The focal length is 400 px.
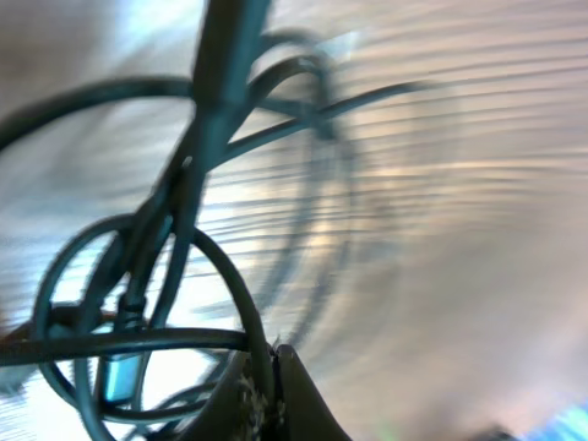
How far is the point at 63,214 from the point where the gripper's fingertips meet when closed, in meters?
0.129

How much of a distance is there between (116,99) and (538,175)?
0.309 metres

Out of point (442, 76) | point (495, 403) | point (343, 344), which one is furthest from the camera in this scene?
point (495, 403)

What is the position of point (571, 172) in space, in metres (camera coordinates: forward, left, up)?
(0.339, -0.229, 0.040)

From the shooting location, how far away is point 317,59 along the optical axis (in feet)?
0.643

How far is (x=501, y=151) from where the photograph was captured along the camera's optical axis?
0.288m

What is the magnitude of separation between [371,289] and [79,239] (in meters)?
0.194

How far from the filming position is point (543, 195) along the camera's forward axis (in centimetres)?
33.5

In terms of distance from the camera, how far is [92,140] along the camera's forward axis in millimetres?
165

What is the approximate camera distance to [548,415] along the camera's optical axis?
0.575 m

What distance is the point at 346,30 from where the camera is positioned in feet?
0.644

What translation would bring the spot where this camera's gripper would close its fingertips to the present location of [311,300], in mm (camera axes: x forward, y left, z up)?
(170, -17, -19)

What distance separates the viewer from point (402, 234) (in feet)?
0.910

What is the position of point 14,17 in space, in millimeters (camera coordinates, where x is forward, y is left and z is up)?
(136, 101, 73)

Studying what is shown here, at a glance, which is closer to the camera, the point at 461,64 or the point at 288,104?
the point at 288,104

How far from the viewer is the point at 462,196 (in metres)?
0.289

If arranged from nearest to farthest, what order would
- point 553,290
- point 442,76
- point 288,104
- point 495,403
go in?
point 288,104 < point 442,76 < point 553,290 < point 495,403

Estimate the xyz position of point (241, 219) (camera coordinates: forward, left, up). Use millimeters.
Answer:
(214, 28, 0)

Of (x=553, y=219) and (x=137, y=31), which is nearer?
(x=137, y=31)

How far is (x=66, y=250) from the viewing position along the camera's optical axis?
0.175 meters

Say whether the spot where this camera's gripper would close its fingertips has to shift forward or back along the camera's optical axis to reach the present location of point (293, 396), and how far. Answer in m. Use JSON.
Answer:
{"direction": "back", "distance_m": 0.029}

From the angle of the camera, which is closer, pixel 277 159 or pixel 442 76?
pixel 277 159

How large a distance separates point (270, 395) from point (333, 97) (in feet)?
0.558

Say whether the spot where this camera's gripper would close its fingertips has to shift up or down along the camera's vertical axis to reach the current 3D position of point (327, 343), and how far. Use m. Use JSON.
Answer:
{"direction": "down", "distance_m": 0.056}

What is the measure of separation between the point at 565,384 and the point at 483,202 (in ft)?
1.331

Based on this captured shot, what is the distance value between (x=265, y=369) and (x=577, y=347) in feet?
1.904

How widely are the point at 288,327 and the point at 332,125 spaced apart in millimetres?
134
